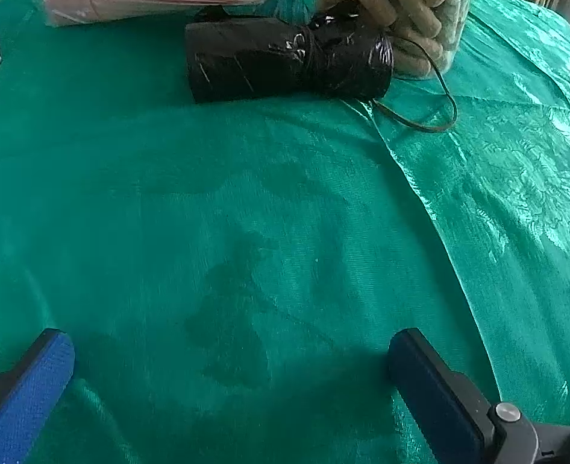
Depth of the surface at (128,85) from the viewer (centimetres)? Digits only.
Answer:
18.7
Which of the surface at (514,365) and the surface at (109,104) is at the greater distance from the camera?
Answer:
surface at (109,104)
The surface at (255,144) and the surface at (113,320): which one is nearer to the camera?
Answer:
surface at (113,320)
